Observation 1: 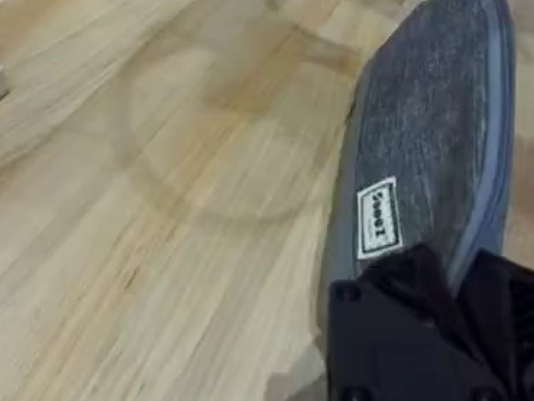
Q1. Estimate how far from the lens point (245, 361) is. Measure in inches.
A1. About 8.8 inches from the camera.

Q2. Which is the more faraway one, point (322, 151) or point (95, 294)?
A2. Point (322, 151) is the farther one.

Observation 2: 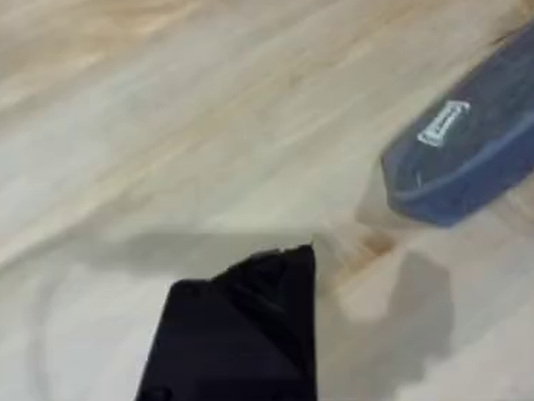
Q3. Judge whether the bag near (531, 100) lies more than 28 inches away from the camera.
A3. No

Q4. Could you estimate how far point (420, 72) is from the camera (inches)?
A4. The depth is 15.9 inches.

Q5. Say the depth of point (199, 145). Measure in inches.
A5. It's 15.1 inches away.

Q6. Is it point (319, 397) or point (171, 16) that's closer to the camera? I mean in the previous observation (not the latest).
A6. The nearer one is point (319, 397).

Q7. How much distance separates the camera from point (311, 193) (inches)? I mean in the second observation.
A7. Point (311, 193) sits about 15.1 inches away.

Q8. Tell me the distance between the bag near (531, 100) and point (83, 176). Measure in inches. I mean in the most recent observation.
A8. Estimated: 11.7 inches.

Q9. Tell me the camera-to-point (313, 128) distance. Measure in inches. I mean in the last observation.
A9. Roughly 15.4 inches from the viewpoint.

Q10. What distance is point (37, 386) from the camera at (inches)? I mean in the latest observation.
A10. 13.8 inches from the camera.

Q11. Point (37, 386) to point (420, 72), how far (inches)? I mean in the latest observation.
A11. Looks like 13.7 inches.

